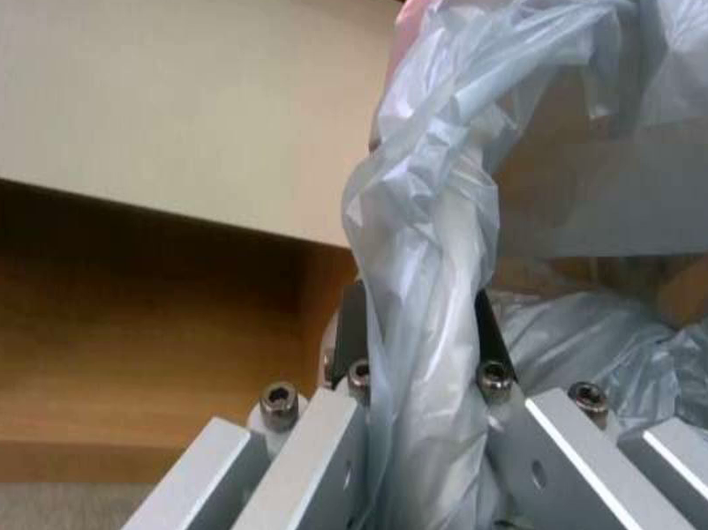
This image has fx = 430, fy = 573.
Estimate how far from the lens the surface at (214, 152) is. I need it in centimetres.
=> 27.9 centimeters
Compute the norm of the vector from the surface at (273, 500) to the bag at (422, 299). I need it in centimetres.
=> 4.9 centimeters
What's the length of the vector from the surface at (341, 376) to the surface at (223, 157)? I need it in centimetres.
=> 20.6 centimeters
